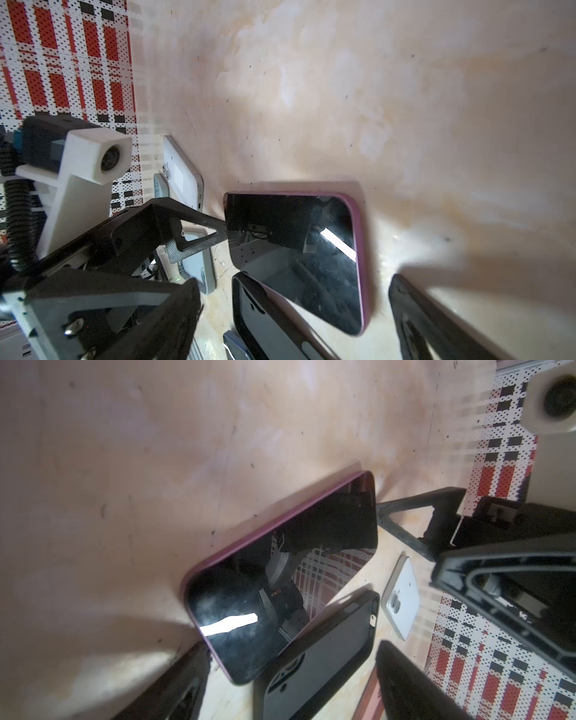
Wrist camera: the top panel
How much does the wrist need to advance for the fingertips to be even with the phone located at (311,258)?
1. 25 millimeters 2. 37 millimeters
1.
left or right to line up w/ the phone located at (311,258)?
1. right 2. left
1.
